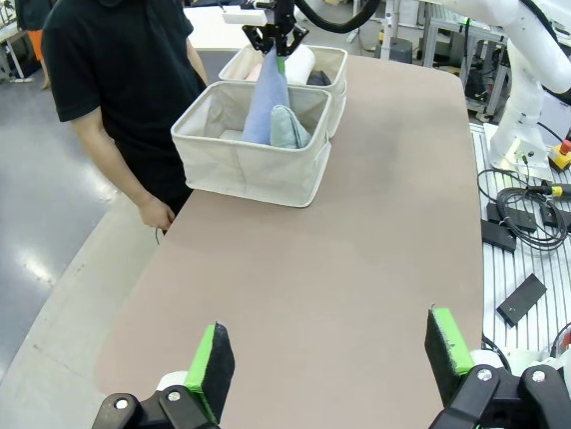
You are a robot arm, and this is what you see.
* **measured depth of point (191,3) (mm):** 2935
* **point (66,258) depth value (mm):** 1725
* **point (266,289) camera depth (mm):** 593
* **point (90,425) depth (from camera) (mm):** 1151
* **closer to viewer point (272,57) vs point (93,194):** point (272,57)
